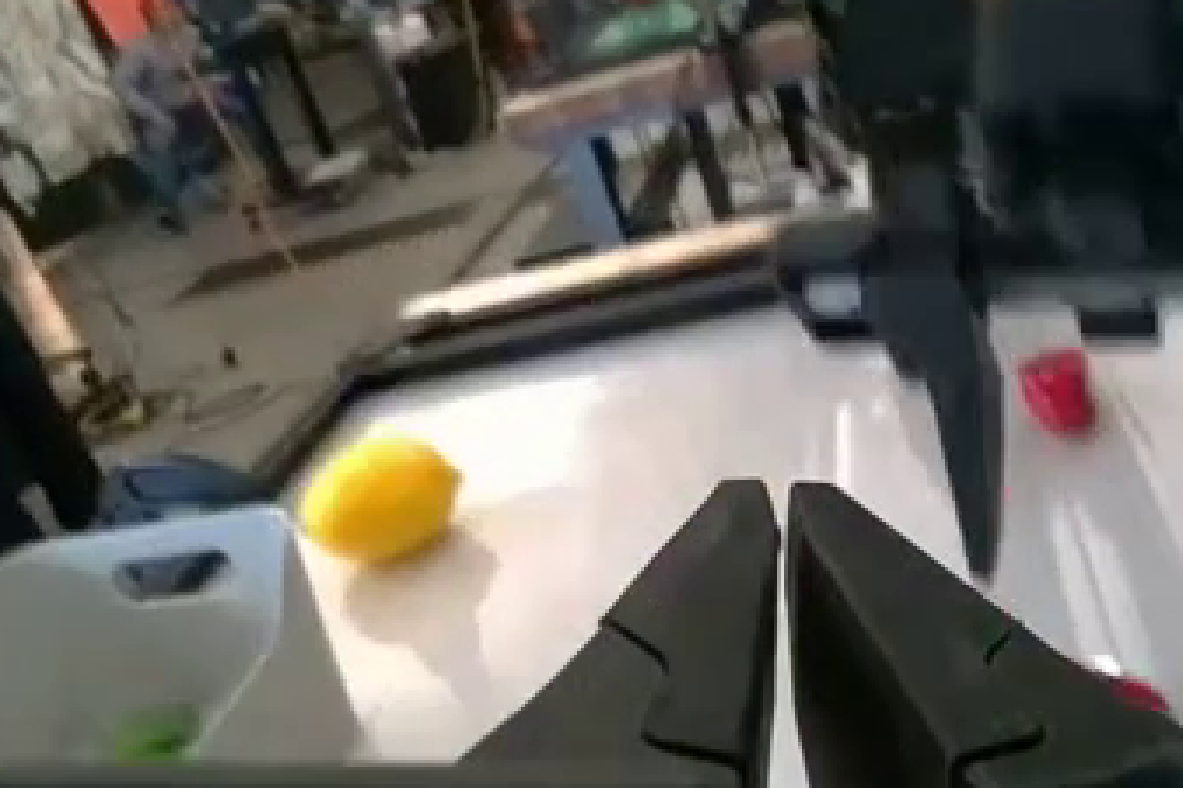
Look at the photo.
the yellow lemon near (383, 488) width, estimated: 6.1 centimetres
